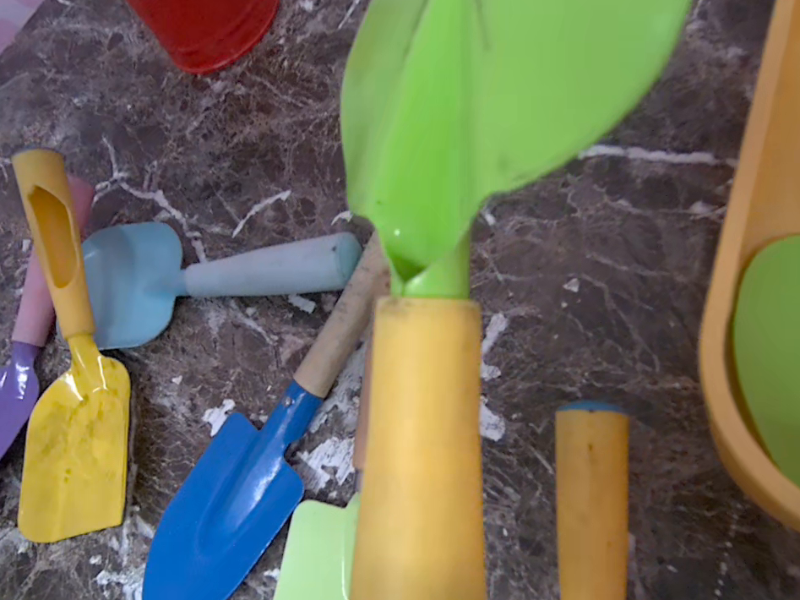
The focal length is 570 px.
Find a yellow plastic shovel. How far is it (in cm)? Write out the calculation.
Location: (73, 488)
Edges: (70, 195), (75, 535)
Apparent size = sqrt((75 - 70)^2 + (535 - 195)^2) = 340 px
Physical size ≈ 17.4 cm
Depth = focal length * physical size / apparent size = 570 * 17.4 / 340 = 29.2 cm
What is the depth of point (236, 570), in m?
0.25
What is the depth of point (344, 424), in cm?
27.0
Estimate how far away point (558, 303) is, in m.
0.26
